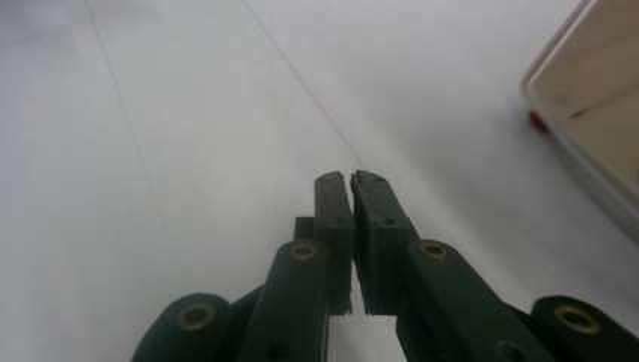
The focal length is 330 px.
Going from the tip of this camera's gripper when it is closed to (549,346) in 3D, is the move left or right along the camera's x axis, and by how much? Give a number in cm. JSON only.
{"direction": "right", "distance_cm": 2.9}

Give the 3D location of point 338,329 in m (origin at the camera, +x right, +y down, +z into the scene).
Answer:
(0.007, 0.056, 0.122)

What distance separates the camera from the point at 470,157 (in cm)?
15.8

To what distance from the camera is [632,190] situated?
12.2cm

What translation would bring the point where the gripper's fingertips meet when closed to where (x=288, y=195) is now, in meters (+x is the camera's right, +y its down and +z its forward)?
(-0.023, 0.000, 0.038)

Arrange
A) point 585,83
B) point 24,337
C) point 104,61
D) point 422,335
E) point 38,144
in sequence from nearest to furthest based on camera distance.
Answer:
1. point 422,335
2. point 24,337
3. point 585,83
4. point 38,144
5. point 104,61

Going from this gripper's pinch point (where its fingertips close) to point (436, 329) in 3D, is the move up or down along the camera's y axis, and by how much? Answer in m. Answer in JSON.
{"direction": "down", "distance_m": 0.018}

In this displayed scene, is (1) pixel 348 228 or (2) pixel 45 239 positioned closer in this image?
(1) pixel 348 228

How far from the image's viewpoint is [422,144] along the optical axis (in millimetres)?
162

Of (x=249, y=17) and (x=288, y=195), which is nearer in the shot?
(x=288, y=195)

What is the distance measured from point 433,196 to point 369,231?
0.083 metres

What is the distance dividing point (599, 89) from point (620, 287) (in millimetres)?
84

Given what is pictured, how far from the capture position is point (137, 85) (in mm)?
182

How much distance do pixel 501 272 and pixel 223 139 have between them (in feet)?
0.456

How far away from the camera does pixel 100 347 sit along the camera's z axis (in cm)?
12.2

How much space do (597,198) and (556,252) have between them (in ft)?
0.120

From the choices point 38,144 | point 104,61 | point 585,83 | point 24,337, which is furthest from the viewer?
point 104,61

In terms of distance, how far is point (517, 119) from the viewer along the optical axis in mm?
168

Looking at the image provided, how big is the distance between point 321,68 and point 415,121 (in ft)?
0.201

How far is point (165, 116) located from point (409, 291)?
154 millimetres

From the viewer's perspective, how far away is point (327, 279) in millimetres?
64

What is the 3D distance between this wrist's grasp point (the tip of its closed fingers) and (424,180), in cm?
5.7

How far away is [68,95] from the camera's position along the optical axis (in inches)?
7.06

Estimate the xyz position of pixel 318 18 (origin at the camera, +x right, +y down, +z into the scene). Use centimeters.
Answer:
(0.0, -10.2, 20.7)

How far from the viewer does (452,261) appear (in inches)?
2.65

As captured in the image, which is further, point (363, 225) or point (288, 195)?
point (288, 195)

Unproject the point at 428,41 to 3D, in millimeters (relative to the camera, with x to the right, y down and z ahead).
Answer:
(66, -84, 196)
